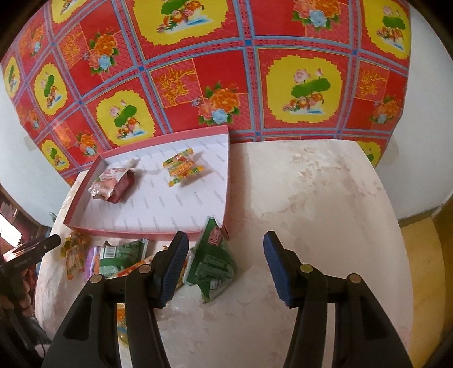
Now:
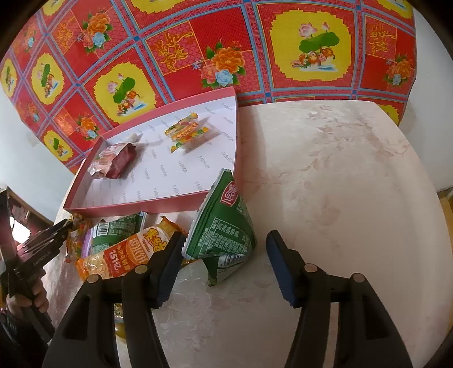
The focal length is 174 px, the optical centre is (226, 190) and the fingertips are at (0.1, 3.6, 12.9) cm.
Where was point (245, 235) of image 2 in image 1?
[229, 266]
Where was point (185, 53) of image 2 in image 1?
[186, 89]
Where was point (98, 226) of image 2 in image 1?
[105, 249]
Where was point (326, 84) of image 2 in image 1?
[313, 126]
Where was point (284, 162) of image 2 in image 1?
[265, 204]
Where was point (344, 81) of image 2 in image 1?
[330, 122]
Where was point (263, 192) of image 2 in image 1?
[247, 230]
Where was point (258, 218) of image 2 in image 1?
[241, 252]
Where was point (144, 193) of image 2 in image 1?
[144, 221]
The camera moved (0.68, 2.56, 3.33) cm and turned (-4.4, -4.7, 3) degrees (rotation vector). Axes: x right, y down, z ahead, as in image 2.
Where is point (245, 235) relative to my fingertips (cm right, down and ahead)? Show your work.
In image 1: (229, 266)
Lens distortion: too large to triangulate
Estimated depth ≈ 10.2 cm
Right of the camera = (x - centre x) × depth / focal length = (245 - 226) × 10.2 / 174 = 1.1 cm
Down from the camera = (y - centre y) × depth / focal length = (235 - 190) × 10.2 / 174 = 2.6 cm
Offset = (right, down, depth) - fingertips = (1.1, 2.6, 10.2) - (0.1, 3.6, 12.9) = (1.0, -1.0, -2.7) cm
If I closed now, would that point be between the fingertips? maybe
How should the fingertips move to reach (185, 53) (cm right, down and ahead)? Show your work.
In image 1: (186, 89)
Lens distortion: too large to triangulate
Estimated depth ≈ 17.4 cm
Right of the camera ≈ -5.5 cm
Down from the camera ≈ -18.2 cm
Offset = (right, down, depth) - fingertips = (-5.5, -18.2, 17.4) - (0.1, 3.6, 12.9) = (-5.6, -21.8, 4.5) cm
If I closed now, would that point be between the fingertips? no
